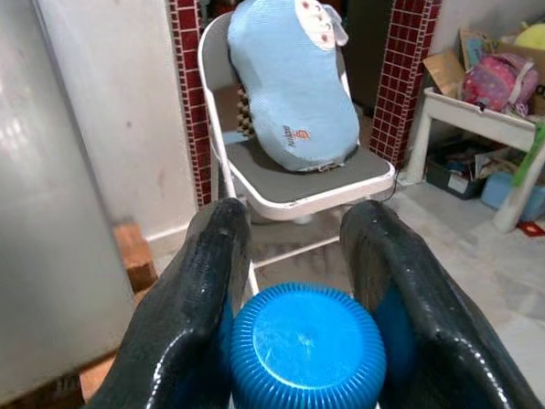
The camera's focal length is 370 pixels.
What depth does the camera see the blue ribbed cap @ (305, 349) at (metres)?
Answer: around 0.063 m
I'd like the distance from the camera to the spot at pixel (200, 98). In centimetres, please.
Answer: around 104.0 cm
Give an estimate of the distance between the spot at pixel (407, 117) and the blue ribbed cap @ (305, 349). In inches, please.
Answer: around 65.8 in
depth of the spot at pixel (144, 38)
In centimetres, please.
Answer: around 92.1 cm
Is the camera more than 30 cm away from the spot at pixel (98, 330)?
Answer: yes
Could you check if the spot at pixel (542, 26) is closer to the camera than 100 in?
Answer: yes
